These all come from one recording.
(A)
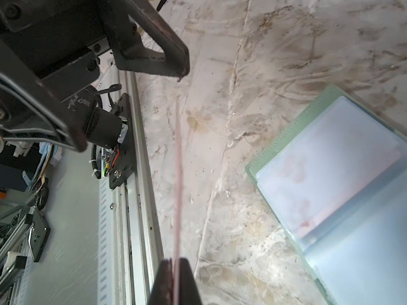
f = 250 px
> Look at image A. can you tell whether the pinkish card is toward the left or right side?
right
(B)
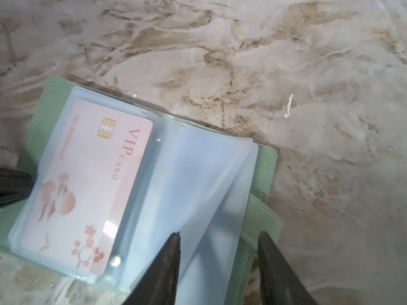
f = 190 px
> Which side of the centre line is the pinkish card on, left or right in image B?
left
